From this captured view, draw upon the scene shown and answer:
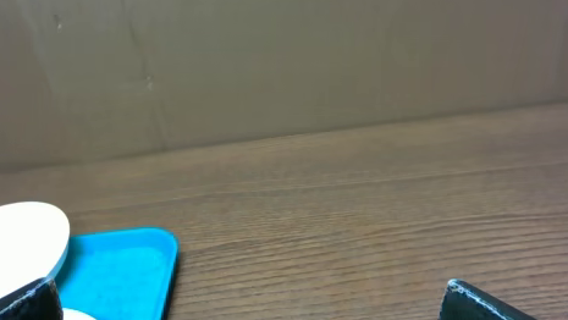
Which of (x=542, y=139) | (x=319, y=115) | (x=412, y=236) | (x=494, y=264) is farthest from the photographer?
(x=319, y=115)

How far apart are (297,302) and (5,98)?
0.550 m

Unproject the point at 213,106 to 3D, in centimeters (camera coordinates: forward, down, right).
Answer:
(59.8, -8.1, -10.9)

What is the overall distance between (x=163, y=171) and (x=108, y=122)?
0.129 meters

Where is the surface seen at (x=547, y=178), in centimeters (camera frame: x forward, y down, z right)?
(44.7, 2.0, 28.0)

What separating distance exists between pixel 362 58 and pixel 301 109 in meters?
0.114

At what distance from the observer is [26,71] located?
0.555 m

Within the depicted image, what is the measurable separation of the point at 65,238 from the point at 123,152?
271mm

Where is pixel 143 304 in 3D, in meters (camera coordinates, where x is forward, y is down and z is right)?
(0.338, 0.127, -0.123)

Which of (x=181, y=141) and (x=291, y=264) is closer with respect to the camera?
(x=291, y=264)

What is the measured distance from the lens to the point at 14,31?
52.6 centimetres

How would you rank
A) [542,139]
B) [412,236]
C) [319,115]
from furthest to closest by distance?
[319,115] > [542,139] > [412,236]

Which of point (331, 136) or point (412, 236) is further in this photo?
point (331, 136)

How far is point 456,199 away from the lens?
434 millimetres

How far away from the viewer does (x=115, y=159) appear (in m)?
0.631

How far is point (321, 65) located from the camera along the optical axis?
0.573 meters

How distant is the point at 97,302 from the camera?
1.134 ft

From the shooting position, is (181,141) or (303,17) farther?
(181,141)

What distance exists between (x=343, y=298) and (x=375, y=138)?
0.998 feet

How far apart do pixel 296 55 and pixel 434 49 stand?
191 millimetres

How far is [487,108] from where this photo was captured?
0.614 meters

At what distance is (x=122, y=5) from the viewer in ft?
1.703

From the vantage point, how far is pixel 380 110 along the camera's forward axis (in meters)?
0.611
